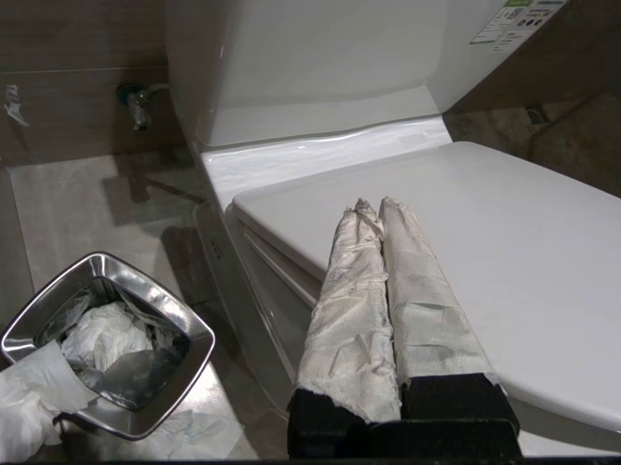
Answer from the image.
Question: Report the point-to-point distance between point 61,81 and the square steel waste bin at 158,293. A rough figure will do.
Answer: approximately 403 millimetres

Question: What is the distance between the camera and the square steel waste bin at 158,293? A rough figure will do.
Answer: approximately 591 millimetres

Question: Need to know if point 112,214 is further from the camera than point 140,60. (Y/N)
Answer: Y

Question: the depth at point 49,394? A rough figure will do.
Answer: approximately 486 millimetres

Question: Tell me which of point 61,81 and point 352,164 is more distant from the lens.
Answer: point 61,81

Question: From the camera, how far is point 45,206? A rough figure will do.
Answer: approximately 882 millimetres

